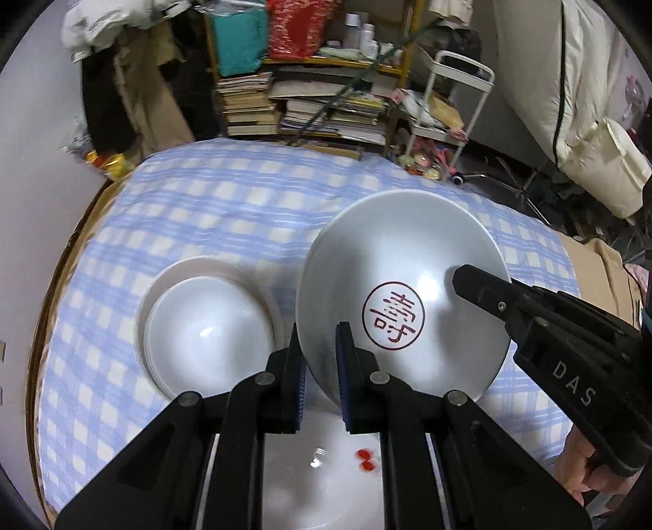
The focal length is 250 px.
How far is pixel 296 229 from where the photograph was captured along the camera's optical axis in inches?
11.96

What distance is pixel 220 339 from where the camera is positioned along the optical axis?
0.651 feet

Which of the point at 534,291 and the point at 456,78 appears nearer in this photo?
the point at 534,291

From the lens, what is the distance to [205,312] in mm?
200

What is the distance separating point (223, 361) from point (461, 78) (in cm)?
81.7

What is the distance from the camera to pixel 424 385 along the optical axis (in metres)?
0.127

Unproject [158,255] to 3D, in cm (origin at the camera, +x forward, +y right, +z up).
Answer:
(27.2, -20.9, 1.3)

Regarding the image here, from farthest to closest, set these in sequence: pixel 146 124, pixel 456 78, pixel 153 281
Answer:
pixel 146 124
pixel 456 78
pixel 153 281

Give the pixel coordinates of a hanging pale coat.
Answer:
(587, 105)

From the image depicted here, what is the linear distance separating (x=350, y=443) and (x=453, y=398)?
0.605ft

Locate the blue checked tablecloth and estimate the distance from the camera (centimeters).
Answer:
[228,211], 31.3 centimeters

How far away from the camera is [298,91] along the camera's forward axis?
2.525 feet

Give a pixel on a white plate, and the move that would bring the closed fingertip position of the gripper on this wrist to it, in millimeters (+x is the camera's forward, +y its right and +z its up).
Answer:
(326, 460), offset (56, 4, -150)

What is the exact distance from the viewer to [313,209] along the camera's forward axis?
1.046ft

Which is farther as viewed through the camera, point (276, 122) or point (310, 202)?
point (276, 122)

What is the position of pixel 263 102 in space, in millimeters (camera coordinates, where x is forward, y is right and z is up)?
(777, -222, 606)

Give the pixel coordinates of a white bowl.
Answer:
(407, 285)

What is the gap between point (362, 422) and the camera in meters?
0.065

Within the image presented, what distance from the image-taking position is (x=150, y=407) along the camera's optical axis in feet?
0.625

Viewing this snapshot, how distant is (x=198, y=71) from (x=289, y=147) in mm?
767

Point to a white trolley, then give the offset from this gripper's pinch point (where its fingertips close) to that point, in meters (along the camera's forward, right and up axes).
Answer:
(462, 75), offset (0.335, 0.389, 0.562)

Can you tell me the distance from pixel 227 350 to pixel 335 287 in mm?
125
